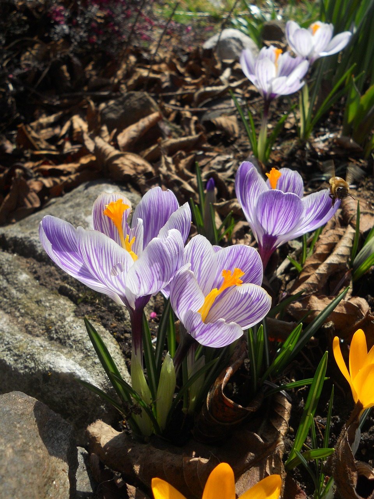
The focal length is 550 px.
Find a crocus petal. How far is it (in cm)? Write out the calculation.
Position in the image: (69, 254)
Edges: (42, 220), (120, 304)
Apparent size = sqrt((120 - 42)^2 + (304 - 220)^2) = 115 px
True size ≈ 5.4 cm
Distance from the camera = focal length * true size / apparent size = 550 * 5.4 / 115 = 25.8 cm
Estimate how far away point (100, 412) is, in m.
0.33
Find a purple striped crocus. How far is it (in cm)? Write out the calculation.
Position in the image: (122, 248)
Edges: (51, 257), (185, 239)
Apparent size = sqrt((185 - 51)^2 + (257 - 239)^2) = 135 px
True size ≈ 6.4 cm
Distance from the camera = focal length * true size / apparent size = 550 * 6.4 / 135 = 26.1 cm
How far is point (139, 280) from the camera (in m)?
0.25
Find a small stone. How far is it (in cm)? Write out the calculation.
Position in the image: (230, 44)
Edges: (203, 45), (256, 44)
Apparent size = sqrt((256 - 203)^2 + (45 - 44)^2) = 53 px
True size ≈ 7.5 cm
Distance from the camera = focal length * true size / apparent size = 550 * 7.5 / 53 = 77.8 cm
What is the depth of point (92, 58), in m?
0.72
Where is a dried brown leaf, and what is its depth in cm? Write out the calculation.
Position in the image: (327, 267)
Edges: (308, 294), (352, 227)
Apparent size = sqrt((352 - 308)^2 + (294 - 227)^2) = 80 px
True size ≈ 5.5 cm
Distance from the camera = focal length * true size / apparent size = 550 * 5.5 / 80 = 37.8 cm
